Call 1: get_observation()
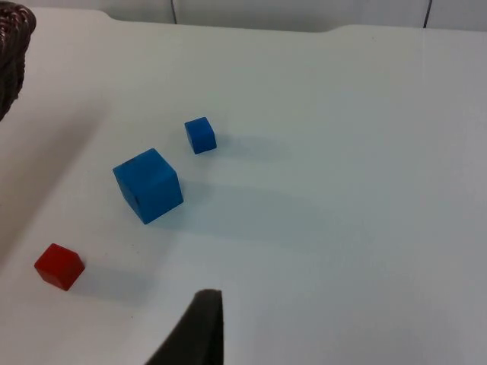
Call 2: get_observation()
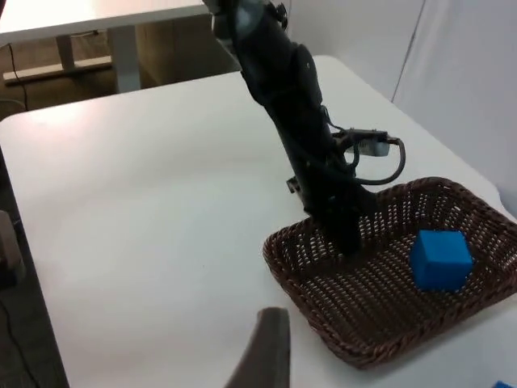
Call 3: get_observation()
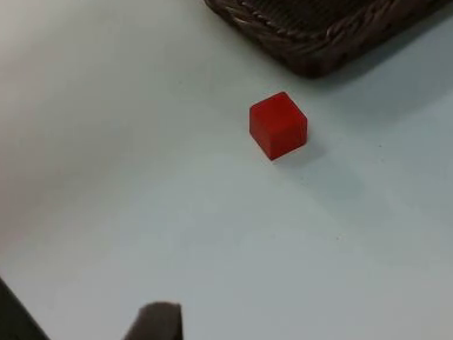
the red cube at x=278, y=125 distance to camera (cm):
46.9
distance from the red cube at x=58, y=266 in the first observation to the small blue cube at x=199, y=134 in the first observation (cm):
21.3
